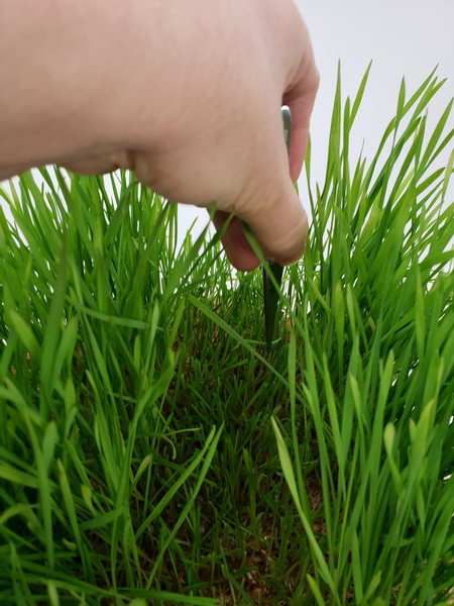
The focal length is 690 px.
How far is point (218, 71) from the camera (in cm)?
20.1
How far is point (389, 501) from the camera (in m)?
0.21
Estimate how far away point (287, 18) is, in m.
0.24
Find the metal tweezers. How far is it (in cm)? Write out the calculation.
Pixel: (274, 267)
Edges: (268, 349), (287, 107)
Apparent size = √((287 − 268)² + (349 − 107)²) = 243 px
Physical size ≈ 10.5 cm
Depth = focal length × physical size / apparent size = 690 × 10.5 / 243 = 29.8 cm
